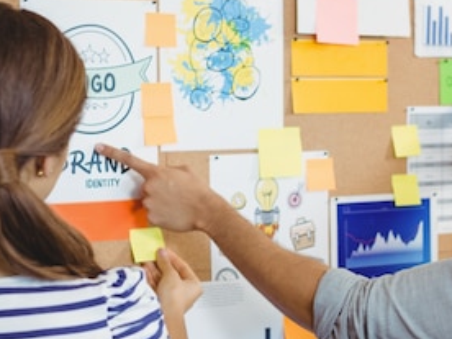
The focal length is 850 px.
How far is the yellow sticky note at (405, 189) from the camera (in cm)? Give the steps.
Opposite edges: (405, 173), (405, 206)
Physical size ≈ 6.7 cm
Size in pixels = 206 − 173 = 33 px
Distance = focal length × physical size ÷ size in pixels = 850 × 6.7 ÷ 33 = 172.6 cm
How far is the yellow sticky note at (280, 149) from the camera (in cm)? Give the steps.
Opposite edges: (281, 127), (281, 178)
Physical size ≈ 9.6 cm
Size in pixels = 178 − 127 = 51 px
Distance = focal length × physical size ÷ size in pixels = 850 × 9.6 ÷ 51 = 160.0 cm
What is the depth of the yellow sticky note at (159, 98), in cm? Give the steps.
Opposite edges: (157, 82), (157, 117)
Physical size ≈ 6.1 cm
Size in pixels = 117 − 82 = 35 px
Distance = focal length × physical size ÷ size in pixels = 850 × 6.1 ÷ 35 = 148.1 cm
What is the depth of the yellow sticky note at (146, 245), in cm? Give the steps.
Opposite edges: (146, 227), (146, 263)
Physical size ≈ 6.3 cm
Size in pixels = 263 − 227 = 36 px
Distance = focal length × physical size ÷ size in pixels = 850 × 6.3 ÷ 36 = 148.8 cm
